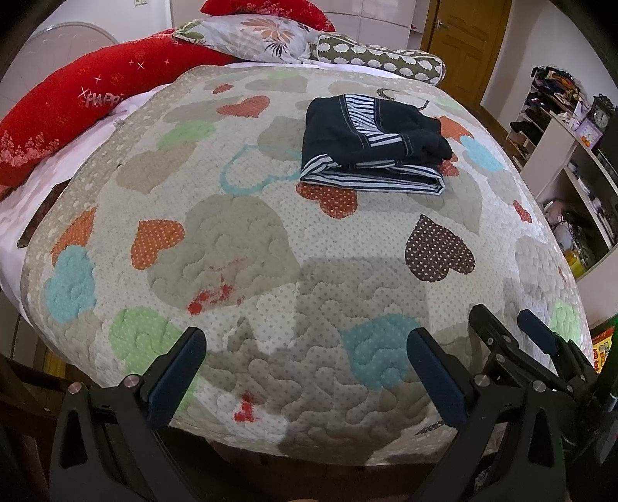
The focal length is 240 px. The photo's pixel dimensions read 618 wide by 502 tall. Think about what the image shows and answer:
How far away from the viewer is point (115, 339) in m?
0.137

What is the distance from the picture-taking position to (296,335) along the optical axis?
0.503ft

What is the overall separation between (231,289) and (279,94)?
0.371 m

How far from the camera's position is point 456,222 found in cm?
21.1

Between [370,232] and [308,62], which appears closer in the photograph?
[370,232]

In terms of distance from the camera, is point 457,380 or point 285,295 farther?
point 285,295

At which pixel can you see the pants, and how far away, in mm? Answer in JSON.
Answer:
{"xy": [371, 143], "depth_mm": 196}

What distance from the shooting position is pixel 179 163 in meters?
0.245

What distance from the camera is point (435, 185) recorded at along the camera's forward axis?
0.734 feet

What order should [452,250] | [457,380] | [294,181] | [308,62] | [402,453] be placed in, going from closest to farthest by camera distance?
[457,380] < [402,453] < [452,250] < [294,181] < [308,62]

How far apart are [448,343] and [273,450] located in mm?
152

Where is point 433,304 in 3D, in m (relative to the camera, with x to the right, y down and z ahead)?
(0.098, 0.035, 0.164)

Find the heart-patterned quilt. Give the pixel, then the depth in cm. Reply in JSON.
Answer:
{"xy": [240, 239], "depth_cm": 18.8}

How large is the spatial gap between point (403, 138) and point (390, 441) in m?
0.256

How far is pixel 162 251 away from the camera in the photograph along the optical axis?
0.587 feet

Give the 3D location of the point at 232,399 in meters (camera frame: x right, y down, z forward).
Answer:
(-0.051, 0.095, 0.136)

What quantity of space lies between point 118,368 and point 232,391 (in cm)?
10.0

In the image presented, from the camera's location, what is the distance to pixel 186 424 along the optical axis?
0.127 metres

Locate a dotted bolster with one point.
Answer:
(382, 58)

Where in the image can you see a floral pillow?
[255,39]

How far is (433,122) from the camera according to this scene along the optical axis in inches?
9.15
